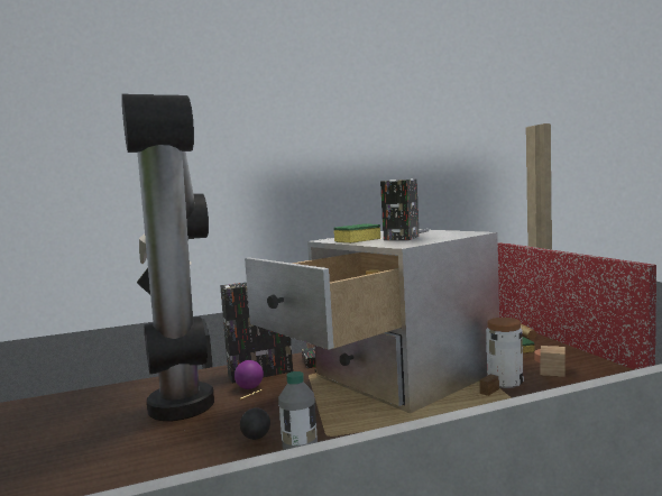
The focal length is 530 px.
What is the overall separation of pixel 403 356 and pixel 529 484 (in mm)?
428

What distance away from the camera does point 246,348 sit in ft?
4.273

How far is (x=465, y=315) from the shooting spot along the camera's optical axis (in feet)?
3.761

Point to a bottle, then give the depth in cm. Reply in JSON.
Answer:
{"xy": [297, 413], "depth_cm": 92.5}

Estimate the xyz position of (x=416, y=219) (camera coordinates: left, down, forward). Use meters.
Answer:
(-0.199, -0.065, 1.206)

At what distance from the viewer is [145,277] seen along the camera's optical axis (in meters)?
1.476

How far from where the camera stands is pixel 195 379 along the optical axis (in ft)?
3.796

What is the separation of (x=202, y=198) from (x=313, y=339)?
461mm

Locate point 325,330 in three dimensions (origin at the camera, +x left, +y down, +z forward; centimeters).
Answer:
(0.8, 14.8, 93.8)

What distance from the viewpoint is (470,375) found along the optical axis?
1171mm

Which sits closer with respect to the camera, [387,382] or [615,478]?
[615,478]

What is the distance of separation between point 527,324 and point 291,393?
908mm

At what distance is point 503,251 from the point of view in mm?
1638

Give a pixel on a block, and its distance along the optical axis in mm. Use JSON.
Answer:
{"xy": [489, 384], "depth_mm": 1108}

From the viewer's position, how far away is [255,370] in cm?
123.2

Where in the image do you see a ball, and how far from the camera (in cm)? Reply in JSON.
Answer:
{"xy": [255, 423], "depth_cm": 97.5}

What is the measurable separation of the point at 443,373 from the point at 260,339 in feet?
1.514

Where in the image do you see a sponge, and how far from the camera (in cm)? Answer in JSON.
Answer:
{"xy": [357, 233], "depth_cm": 117.8}

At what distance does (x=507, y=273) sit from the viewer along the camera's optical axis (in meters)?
1.625

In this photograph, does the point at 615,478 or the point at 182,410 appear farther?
the point at 182,410
